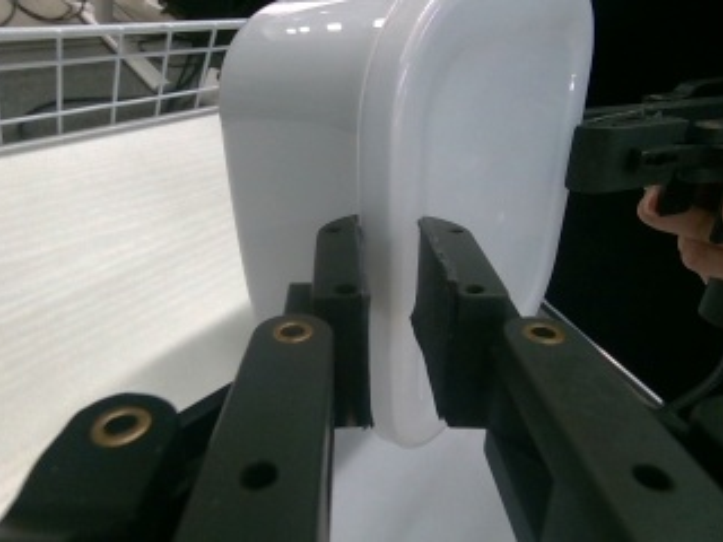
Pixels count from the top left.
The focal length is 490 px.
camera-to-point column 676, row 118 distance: 175 mm
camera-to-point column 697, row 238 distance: 218 mm
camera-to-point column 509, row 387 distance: 70 mm
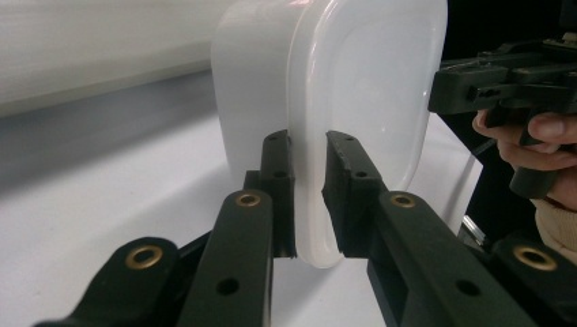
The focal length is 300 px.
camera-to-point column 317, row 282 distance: 226 mm
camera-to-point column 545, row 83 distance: 161 mm
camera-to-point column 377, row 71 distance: 153 mm
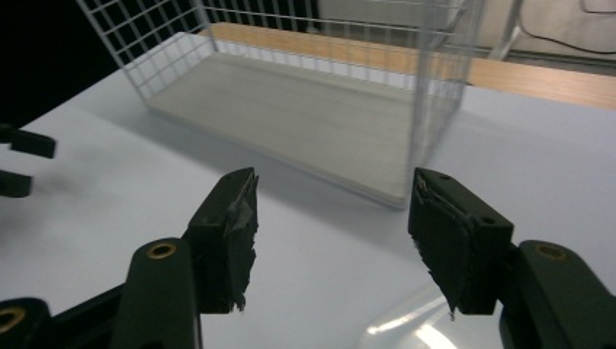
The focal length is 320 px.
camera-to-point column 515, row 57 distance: 1619 mm
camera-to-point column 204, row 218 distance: 72 mm
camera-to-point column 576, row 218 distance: 255 mm
